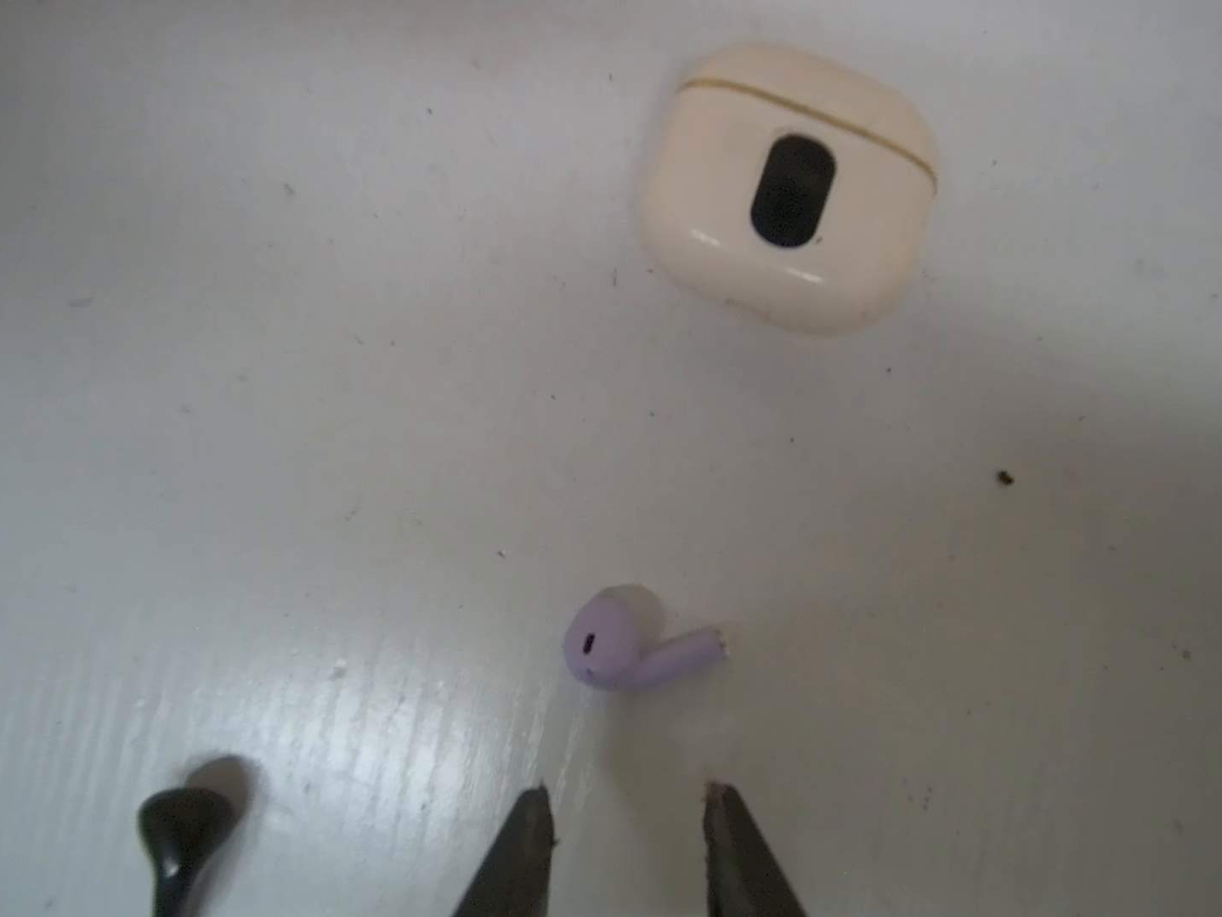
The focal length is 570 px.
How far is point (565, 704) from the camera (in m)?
0.118
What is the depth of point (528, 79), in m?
0.125
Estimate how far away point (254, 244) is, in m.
0.121
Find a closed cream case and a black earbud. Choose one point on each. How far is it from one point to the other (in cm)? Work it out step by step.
Closed cream case: at (789, 191), depth ≈ 10.3 cm
Black earbud: at (180, 846), depth ≈ 10.4 cm
Difference across the image ≈ 15.7 cm
Depth difference = 10.4 - 10.3 = 0.1 cm
Distance = √(difference across the image² + depth difference²) = √(15.7² + 0.1²) = 15.7 cm
